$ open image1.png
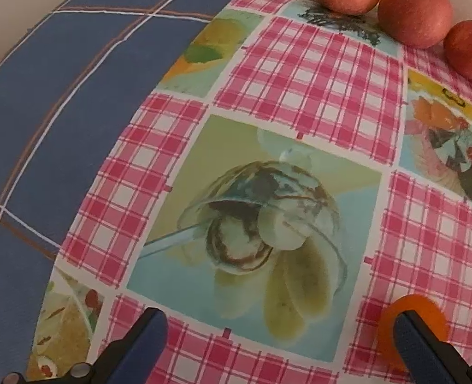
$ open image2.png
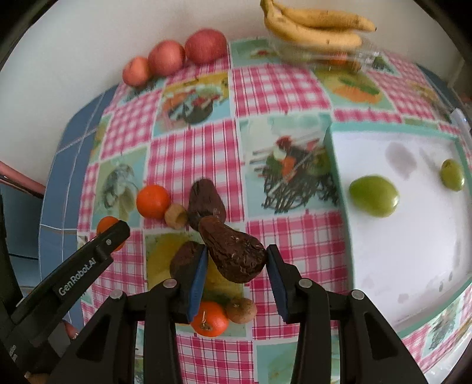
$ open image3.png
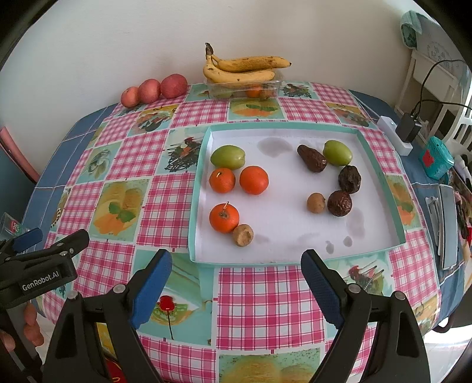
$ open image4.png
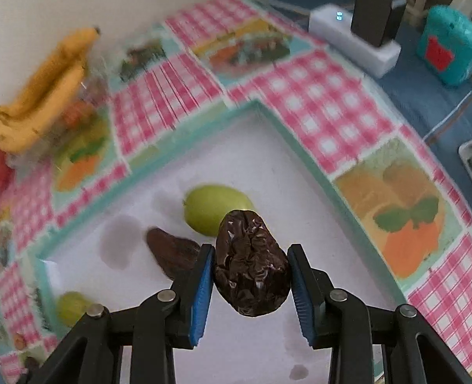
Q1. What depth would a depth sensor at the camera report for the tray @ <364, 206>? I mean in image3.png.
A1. It's 22.7 cm away.

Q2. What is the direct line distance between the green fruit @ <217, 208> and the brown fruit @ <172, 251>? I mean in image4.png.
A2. About 4.6 cm apart.

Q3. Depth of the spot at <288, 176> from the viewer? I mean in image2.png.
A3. About 18.0 cm.

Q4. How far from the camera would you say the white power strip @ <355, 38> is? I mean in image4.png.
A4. Around 20.0 cm.

